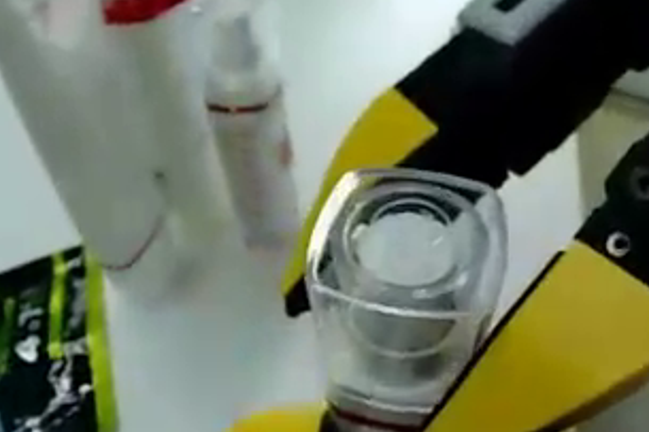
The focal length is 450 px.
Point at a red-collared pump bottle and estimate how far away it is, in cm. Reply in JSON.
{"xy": [154, 94], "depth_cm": 16.7}
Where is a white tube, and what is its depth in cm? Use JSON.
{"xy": [62, 47], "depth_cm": 11.3}
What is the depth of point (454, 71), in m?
0.088
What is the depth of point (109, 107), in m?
0.142
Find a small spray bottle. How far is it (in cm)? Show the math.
Pixel: (252, 137)
Opposite edges: (213, 135), (285, 123)
Size in the image = √((285 - 213)² + (135 - 123)²) = 73 px
Actual size ≈ 3.0 cm
Distance = focal length × actual size / size in the image = 450 × 3.0 / 73 = 18.5 cm
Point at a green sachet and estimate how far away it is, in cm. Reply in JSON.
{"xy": [20, 360], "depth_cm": 15.7}
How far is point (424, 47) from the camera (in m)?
0.407
